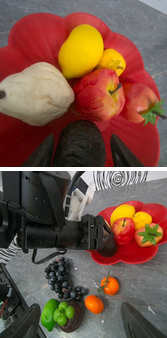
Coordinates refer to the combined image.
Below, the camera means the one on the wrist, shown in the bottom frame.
Relative to the camera, the surface at (74, 298) sits at a depth of 10.0 inches.
Measured from the camera, the surface at (30, 304) is 12.6 inches away.
Of the green fruit at pixel (48, 314) and the red flower-shaped fruit bowl at pixel (159, 208), the one farther from the camera is the red flower-shaped fruit bowl.
Of the black avocado at pixel (108, 250) and the brown green-capped fruit at pixel (69, 315), the one farther from the camera is the black avocado.
